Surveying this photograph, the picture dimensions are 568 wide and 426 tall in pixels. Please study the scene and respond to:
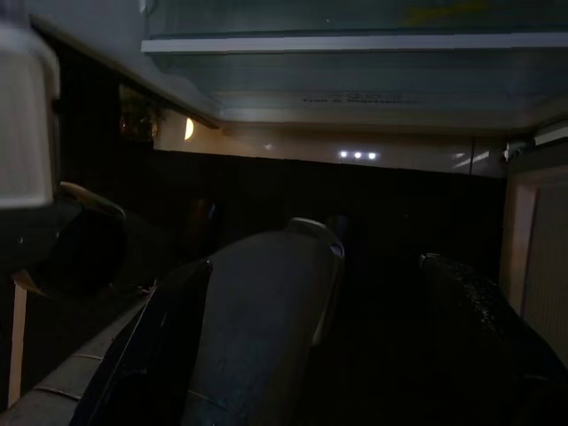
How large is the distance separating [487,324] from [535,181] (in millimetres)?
489

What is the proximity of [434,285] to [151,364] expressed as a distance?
0.236 feet

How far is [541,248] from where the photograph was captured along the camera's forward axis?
1.421 ft

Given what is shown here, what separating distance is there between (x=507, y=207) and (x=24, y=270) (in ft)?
2.001

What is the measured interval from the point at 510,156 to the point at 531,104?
0.126 metres

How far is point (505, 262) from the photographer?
52.9 cm

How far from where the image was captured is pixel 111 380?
0.066m

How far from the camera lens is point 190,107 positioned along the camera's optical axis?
527 millimetres

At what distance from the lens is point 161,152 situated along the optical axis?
70.4 cm

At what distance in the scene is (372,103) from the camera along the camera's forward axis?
505 mm

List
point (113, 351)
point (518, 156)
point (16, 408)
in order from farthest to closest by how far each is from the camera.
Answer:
point (518, 156)
point (16, 408)
point (113, 351)

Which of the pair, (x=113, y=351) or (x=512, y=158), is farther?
(x=512, y=158)

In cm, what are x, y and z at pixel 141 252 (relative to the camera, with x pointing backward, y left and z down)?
(-40.8, 16.1, 4.9)

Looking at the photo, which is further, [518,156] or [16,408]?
[518,156]

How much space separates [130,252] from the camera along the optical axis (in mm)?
388

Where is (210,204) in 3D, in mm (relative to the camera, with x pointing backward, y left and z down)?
(-679, 137, -8)

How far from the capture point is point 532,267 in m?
0.448

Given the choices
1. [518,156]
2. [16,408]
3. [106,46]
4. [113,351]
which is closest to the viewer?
[113,351]

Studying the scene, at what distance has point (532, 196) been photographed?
18.43 inches

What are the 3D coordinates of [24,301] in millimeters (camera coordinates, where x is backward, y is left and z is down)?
(-786, 567, 202)

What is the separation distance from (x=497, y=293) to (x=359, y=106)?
469mm

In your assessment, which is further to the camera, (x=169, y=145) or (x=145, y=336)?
(x=169, y=145)
